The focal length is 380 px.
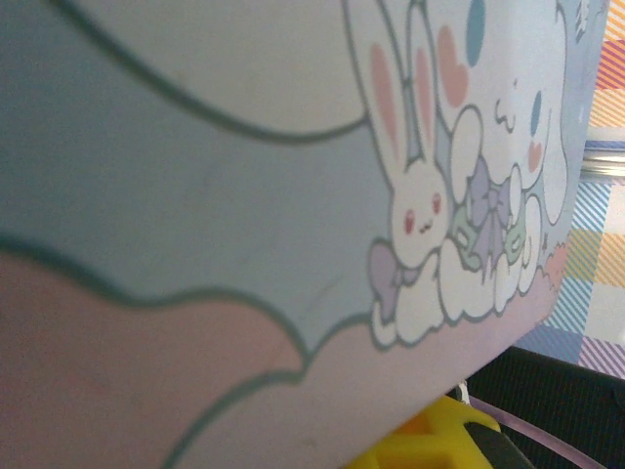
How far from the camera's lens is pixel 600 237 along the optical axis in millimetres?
640

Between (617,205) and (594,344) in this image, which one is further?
(617,205)

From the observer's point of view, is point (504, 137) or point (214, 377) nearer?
point (214, 377)

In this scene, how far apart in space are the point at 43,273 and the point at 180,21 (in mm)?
28

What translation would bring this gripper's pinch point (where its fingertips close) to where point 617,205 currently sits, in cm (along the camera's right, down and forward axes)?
(52.9, -8.7, 55.4)

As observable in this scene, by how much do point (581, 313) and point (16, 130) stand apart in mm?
755

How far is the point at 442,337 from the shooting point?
0.07 m

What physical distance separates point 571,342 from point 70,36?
0.74 meters

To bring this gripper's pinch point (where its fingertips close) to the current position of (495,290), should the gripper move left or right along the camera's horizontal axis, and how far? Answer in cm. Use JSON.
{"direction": "right", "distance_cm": 4.1}

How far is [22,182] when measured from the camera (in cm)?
3.4

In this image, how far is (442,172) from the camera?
6.8 cm

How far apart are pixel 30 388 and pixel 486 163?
0.08m

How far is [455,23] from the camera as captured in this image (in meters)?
0.06

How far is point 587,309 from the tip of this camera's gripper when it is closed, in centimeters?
69.1

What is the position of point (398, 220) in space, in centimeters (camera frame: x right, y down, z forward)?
(1.5, -0.3, 6.2)

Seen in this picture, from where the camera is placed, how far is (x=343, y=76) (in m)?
0.05

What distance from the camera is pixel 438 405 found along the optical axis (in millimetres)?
67

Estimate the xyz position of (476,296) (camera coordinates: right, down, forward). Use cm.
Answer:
(3.5, 1.3, 7.9)

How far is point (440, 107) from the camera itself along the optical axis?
0.07 meters

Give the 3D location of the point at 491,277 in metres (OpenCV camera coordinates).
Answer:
(0.040, 0.009, 0.083)

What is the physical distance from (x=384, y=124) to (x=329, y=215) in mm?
17

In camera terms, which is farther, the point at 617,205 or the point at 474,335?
the point at 617,205

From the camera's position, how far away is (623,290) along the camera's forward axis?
1.965 ft

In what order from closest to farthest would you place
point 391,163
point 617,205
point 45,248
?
1. point 45,248
2. point 391,163
3. point 617,205

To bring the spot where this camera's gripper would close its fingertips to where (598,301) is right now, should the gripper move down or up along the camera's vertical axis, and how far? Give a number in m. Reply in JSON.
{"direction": "down", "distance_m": 0.070}

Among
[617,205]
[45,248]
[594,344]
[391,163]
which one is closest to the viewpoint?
[45,248]

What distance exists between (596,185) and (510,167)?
2.486ft
